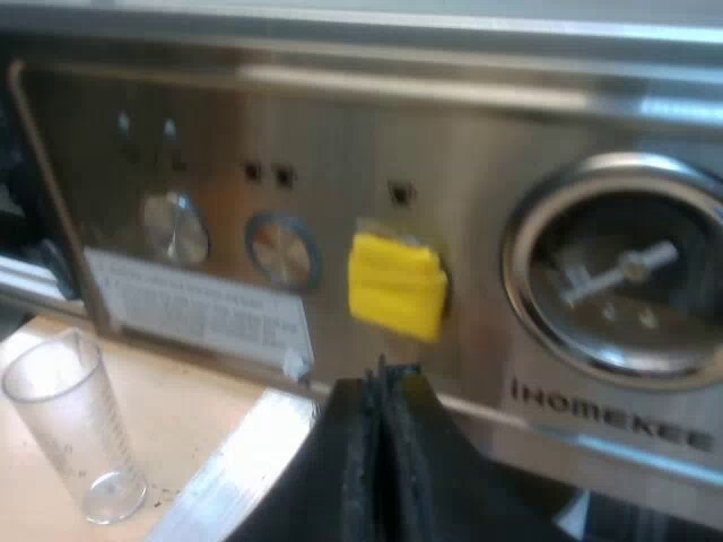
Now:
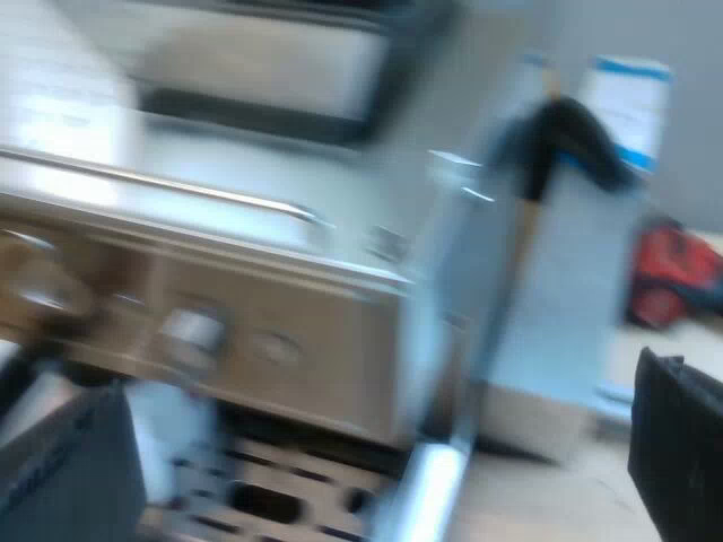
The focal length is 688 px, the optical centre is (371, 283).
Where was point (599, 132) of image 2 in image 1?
out of view
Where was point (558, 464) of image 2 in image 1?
out of view
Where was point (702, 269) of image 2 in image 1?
out of view
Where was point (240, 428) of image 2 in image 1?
out of view
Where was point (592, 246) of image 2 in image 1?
out of view
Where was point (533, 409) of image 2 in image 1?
out of view
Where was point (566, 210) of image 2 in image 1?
out of view
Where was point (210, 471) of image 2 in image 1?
out of view
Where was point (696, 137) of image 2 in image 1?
out of view
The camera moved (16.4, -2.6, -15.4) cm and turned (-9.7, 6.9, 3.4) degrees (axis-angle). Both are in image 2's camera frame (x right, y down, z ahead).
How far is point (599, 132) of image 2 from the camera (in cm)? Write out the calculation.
In image 1: out of view, so can't triangulate
Depth ≈ 62.6 cm
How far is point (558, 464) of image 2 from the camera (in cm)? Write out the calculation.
In image 1: out of view, so can't triangulate
Depth ≈ 51.9 cm
